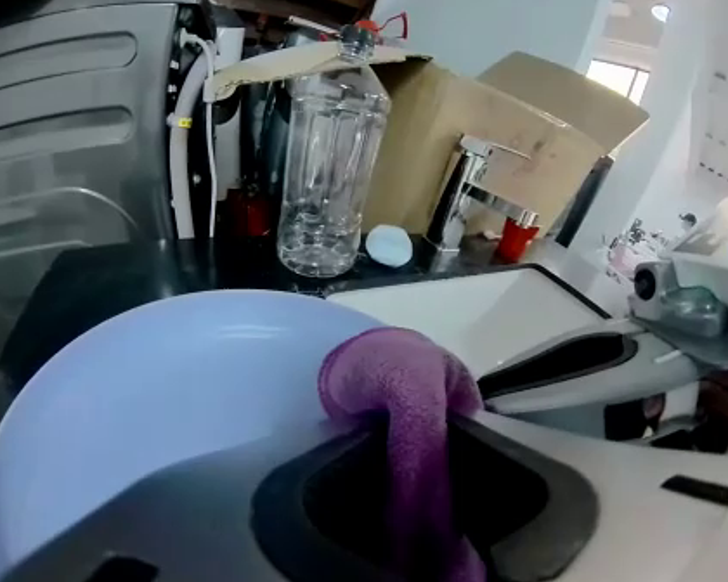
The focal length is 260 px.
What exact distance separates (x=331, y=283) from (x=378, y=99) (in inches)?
6.85

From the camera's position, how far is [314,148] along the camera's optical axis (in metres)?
0.20

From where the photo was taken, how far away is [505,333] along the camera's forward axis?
0.28 meters

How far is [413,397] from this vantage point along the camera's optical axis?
8.5 centimetres

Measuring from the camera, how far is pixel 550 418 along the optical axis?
0.09 meters

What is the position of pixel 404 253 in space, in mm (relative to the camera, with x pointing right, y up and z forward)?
(50, 46, 317)

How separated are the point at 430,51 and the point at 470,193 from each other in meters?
1.40

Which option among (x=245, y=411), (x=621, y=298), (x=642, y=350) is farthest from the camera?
(x=621, y=298)

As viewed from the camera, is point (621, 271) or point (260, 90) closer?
point (621, 271)

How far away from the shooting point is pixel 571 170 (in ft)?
1.45

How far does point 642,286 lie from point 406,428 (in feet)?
0.45

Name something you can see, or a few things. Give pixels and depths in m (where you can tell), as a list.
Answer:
- purple cloth [403, 378]: 0.092 m
- plate [137, 395]

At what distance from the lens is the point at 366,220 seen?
1.552 feet

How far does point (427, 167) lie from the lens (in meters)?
0.35

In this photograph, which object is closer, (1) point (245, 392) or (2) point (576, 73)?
(1) point (245, 392)

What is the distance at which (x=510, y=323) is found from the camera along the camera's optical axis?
0.999 feet

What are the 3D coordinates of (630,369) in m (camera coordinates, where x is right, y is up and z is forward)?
(0.109, -0.035, 0.073)

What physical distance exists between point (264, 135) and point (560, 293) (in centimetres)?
146.2
